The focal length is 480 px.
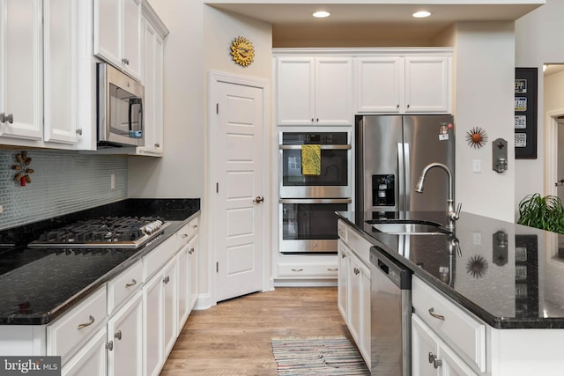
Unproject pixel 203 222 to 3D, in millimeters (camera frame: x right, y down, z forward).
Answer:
(-689, 300, 4195)

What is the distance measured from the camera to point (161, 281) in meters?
2.59

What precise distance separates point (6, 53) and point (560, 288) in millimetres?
1840

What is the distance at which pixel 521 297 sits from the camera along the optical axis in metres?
1.25

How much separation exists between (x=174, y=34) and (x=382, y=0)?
1.84 meters

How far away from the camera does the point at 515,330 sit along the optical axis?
1.13 meters

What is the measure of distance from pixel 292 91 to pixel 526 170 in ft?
9.05

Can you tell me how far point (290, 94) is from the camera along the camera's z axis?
4.73 metres

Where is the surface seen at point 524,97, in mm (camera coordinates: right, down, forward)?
(2626, -982, 5195)

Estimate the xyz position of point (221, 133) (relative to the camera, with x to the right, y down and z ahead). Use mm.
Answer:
(-542, -490, 4309)

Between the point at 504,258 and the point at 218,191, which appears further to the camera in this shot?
the point at 218,191

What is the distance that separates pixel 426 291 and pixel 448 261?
154 millimetres

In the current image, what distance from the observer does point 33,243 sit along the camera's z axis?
2.18 metres

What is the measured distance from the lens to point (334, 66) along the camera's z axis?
15.6 ft

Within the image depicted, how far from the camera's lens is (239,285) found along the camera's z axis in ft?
14.7

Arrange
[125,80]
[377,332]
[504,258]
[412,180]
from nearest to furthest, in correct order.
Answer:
[504,258]
[377,332]
[125,80]
[412,180]

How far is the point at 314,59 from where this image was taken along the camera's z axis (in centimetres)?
474

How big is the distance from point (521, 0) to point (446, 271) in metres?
3.61

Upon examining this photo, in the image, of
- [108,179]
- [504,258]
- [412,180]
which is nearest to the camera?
[504,258]

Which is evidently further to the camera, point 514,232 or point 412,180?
point 412,180

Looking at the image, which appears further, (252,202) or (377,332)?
(252,202)

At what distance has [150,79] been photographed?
11.9ft

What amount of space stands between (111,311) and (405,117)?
3540 mm
